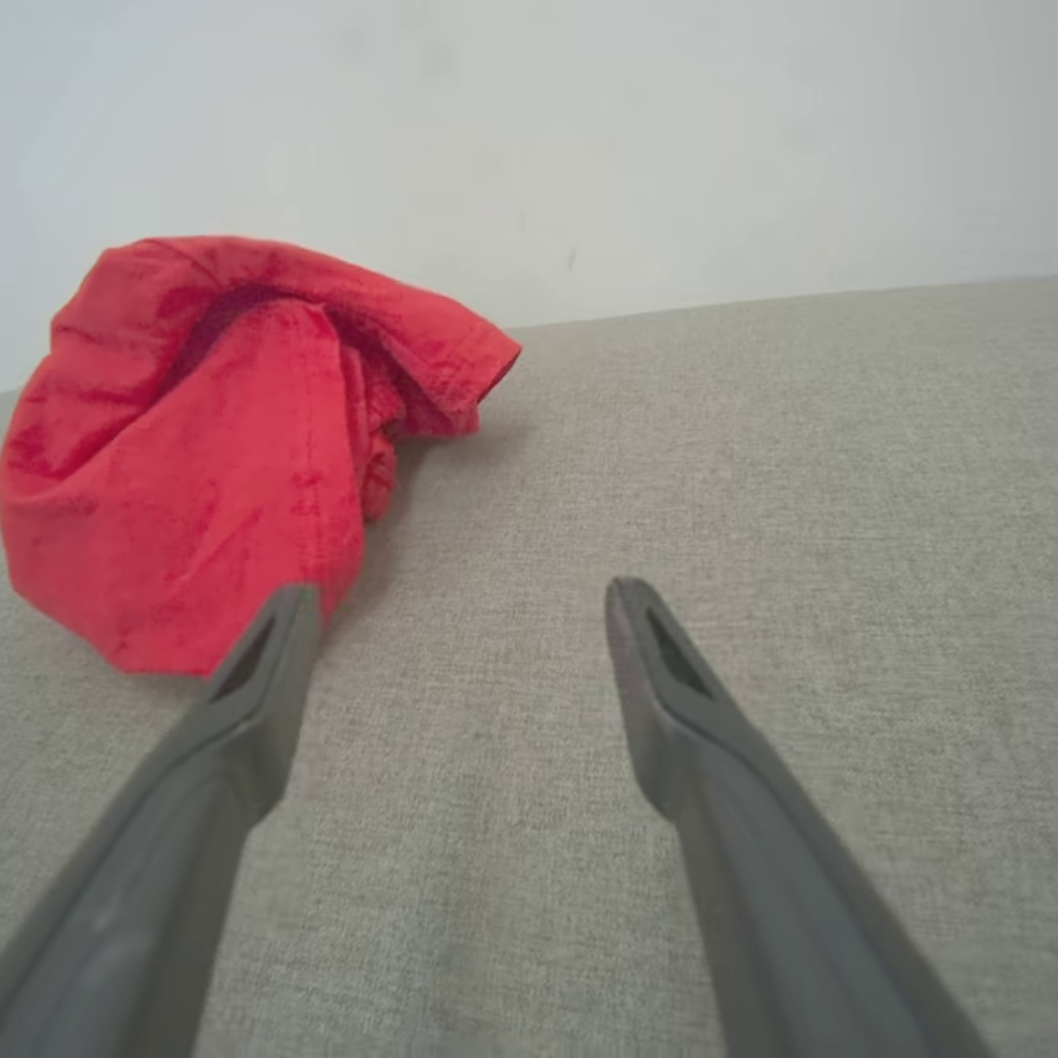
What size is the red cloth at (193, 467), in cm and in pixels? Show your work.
Real size ≈ 15.4 cm
Endpoints: (72, 629), (347, 264)
Apparent size = √((347 − 72)² + (629 − 264)²) = 457 px
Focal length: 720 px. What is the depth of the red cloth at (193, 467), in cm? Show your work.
Depth = focal length × real size ÷ apparent size = 720 × 15.4 ÷ 457 = 24.3 cm
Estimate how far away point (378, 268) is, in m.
0.607
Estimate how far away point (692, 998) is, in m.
0.141
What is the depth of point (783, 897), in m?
0.066
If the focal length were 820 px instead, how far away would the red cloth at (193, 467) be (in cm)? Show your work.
Depth = focal length × real size ÷ apparent size = 820 × 15.4 ÷ 457 = 27.6 cm
